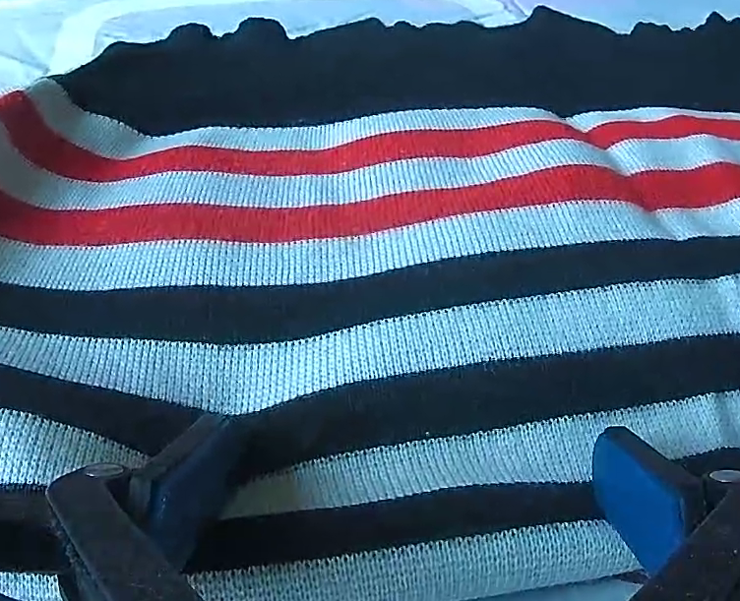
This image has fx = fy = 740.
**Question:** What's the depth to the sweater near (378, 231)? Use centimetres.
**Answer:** 20.1 centimetres

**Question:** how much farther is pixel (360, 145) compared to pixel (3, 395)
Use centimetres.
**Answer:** 8.5 centimetres

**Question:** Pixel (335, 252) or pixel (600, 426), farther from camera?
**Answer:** Pixel (335, 252)

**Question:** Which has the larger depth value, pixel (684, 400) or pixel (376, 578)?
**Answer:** Pixel (684, 400)

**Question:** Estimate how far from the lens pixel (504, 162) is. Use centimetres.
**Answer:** 22.2 centimetres

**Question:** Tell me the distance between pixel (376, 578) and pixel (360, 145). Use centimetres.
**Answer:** 14.5 centimetres

